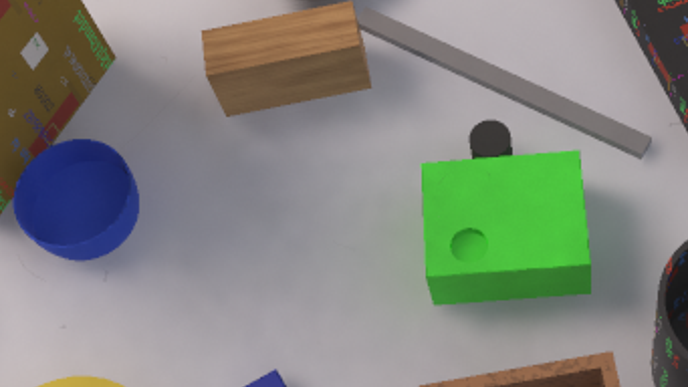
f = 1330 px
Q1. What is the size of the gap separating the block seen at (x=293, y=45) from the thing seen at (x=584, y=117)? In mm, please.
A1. 8mm

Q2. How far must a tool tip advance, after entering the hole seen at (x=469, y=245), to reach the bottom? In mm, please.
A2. 6mm

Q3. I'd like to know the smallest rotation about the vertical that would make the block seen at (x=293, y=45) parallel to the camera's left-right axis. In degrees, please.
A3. 8 degrees

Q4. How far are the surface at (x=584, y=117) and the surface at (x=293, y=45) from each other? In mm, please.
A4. 156mm

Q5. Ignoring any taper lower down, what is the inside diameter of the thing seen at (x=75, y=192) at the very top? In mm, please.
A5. 60mm

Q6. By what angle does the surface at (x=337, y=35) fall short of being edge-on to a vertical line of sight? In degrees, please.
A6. 90 degrees

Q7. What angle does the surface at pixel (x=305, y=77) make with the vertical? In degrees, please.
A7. 0 degrees

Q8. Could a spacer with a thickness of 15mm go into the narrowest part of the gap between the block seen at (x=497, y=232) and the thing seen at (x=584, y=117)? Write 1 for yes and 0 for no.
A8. 1

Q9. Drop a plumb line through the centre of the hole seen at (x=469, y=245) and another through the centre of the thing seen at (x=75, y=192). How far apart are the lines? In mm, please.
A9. 211mm

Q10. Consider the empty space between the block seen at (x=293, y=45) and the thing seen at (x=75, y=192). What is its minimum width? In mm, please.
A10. 58mm

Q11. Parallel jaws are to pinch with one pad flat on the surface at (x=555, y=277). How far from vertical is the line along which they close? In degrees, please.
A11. 89 degrees

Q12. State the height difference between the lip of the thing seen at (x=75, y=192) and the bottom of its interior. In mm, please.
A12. 20mm

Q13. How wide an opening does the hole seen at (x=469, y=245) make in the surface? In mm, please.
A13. 18mm

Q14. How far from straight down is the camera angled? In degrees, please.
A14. 27 degrees

